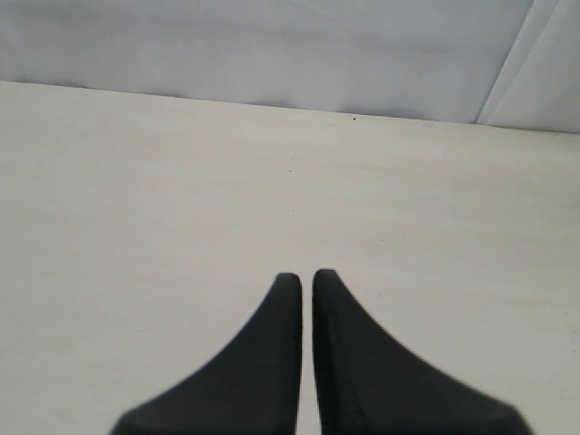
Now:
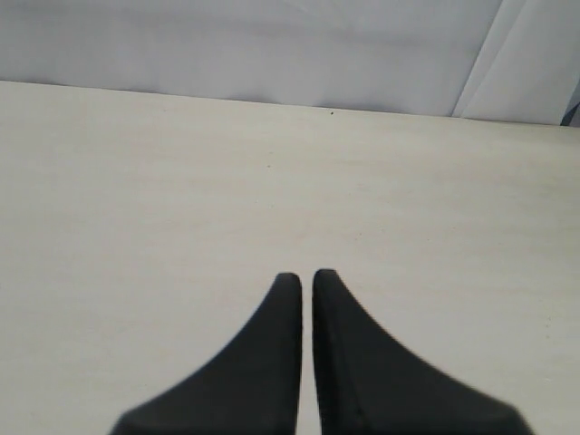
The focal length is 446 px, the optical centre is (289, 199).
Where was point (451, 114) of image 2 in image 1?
[476, 121]
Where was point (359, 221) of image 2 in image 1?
[381, 228]
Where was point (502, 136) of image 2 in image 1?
[528, 144]
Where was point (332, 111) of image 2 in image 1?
[354, 117]
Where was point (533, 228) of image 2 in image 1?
[560, 239]
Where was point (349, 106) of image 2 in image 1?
[371, 112]
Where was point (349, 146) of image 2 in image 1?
[371, 152]
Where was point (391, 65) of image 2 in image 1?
[415, 71]
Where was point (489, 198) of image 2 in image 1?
[515, 207]
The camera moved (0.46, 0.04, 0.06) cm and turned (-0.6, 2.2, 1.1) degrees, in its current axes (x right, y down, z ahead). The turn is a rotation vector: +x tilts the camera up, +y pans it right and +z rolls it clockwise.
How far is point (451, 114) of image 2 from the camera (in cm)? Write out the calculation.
Same point in image 1: (476, 121)
Lens distortion: small
With the camera's turn undone = (476, 121) rotated by (0.6, -2.2, -1.1) degrees = (455, 114)
Disparity in x = 455 - 451 = 4 px, too small to triangulate
Depth by eye ~ 70.4 cm
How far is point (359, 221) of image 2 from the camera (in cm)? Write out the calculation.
Same point in image 1: (381, 228)
Lens distortion: small
With the camera's turn undone = (381, 228) rotated by (0.6, -2.2, -1.1) degrees = (364, 222)
Disparity in x = 364 - 359 = 5 px, too small to triangulate
Depth by eye ~ 46.7 cm
